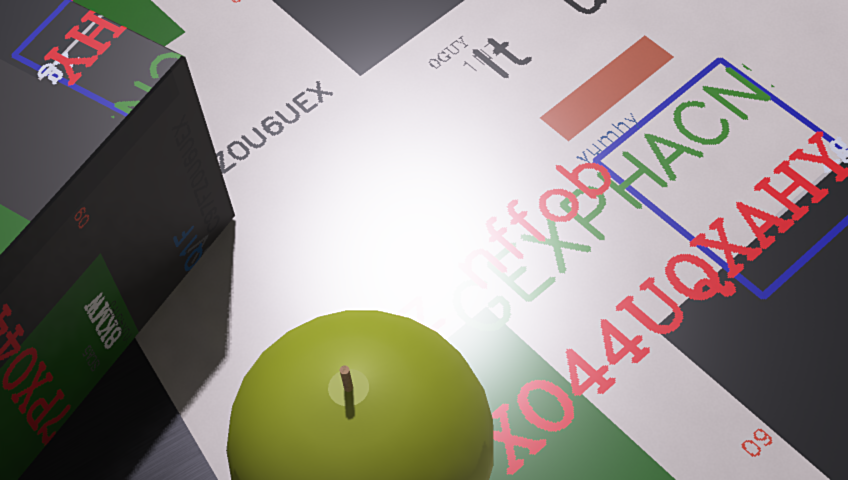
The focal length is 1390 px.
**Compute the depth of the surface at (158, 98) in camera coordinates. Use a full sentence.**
Along the camera's viewing axis, the surface at (158, 98) is 40.2 cm out.

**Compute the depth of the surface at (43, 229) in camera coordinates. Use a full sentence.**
Along the camera's viewing axis, the surface at (43, 229) is 38.1 cm out.

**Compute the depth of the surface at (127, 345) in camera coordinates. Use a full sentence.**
Along the camera's viewing axis, the surface at (127, 345) is 45.0 cm out.

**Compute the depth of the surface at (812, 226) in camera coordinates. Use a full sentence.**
Along the camera's viewing axis, the surface at (812, 226) is 46.2 cm out.

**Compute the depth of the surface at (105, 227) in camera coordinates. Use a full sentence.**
Along the camera's viewing axis, the surface at (105, 227) is 40.8 cm out.

